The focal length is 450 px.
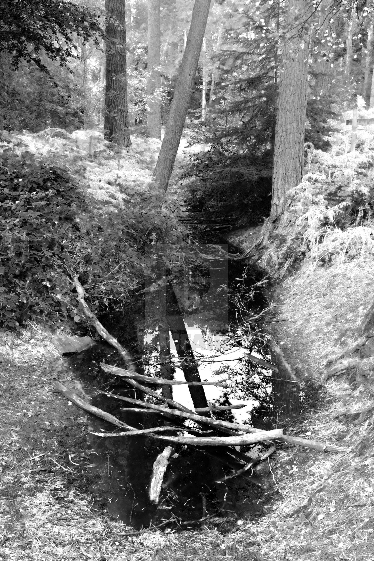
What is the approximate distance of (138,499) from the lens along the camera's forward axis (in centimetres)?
379

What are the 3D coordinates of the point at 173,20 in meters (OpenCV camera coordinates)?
(-1.02, -19.15, 32.91)

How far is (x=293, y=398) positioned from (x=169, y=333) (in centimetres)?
253

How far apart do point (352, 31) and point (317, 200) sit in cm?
2236

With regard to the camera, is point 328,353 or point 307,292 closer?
point 328,353

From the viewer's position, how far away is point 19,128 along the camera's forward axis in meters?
12.2

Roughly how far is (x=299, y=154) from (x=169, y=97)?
21360 millimetres

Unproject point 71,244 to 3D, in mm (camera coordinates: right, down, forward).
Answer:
(-1795, -564, 6949)

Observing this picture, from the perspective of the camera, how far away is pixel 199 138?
14195mm

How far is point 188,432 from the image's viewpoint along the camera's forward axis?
4680 millimetres

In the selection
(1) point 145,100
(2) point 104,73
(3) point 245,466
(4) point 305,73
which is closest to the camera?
(3) point 245,466

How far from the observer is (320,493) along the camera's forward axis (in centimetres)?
345

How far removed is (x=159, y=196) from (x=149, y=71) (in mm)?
12221

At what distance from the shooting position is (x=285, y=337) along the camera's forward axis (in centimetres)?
677

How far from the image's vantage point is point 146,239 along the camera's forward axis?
938 cm

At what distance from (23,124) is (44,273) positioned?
7934mm

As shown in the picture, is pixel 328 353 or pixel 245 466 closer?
pixel 245 466

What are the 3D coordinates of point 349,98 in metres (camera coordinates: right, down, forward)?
(8.35, -9.36, 22.91)

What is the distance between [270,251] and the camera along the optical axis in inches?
366

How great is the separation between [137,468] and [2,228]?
12.8ft

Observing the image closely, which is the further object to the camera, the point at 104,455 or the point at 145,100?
the point at 145,100

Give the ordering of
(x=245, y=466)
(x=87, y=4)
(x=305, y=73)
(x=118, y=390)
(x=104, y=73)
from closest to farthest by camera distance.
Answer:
1. (x=245, y=466)
2. (x=118, y=390)
3. (x=305, y=73)
4. (x=87, y=4)
5. (x=104, y=73)

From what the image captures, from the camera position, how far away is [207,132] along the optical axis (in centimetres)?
1238
